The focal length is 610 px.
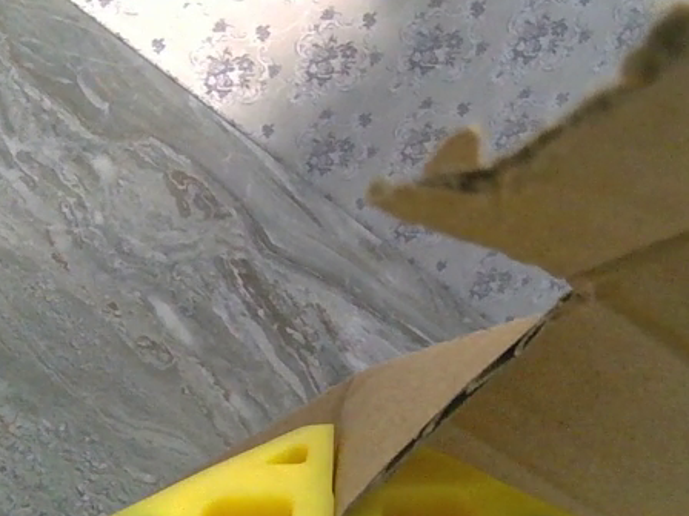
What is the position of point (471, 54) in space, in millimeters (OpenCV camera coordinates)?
(106, -171, 504)

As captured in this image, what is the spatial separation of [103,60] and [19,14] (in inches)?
2.44

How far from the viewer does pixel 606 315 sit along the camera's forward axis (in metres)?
0.07

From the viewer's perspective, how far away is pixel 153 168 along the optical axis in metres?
0.39

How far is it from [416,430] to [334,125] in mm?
484

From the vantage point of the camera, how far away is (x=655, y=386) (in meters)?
0.08

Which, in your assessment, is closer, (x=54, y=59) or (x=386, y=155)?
(x=54, y=59)

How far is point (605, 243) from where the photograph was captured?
66mm

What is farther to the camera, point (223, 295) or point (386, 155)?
point (386, 155)

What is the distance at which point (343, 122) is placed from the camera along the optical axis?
0.53m

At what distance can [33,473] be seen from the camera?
0.711ft

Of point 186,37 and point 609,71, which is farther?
point 609,71

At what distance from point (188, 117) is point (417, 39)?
7.80 inches

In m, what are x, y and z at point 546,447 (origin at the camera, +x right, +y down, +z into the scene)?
(0.031, 0.029, 0.093)

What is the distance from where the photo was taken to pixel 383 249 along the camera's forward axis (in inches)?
23.27

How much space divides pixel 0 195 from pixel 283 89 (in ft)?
0.91

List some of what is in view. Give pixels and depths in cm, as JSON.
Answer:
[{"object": "box", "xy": [682, 372], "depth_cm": 8.0}]

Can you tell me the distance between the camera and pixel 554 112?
541 millimetres
